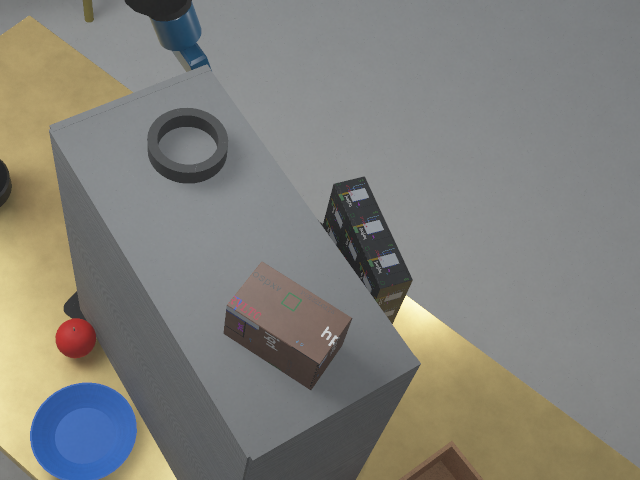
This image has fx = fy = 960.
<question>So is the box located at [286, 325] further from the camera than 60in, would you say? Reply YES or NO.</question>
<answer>NO.</answer>
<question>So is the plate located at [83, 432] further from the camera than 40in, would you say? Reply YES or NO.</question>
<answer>YES.</answer>
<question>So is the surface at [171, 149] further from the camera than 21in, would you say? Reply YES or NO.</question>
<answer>YES.</answer>
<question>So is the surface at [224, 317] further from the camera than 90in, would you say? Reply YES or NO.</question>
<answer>NO.</answer>
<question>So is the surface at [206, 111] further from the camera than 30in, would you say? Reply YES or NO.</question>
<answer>YES.</answer>
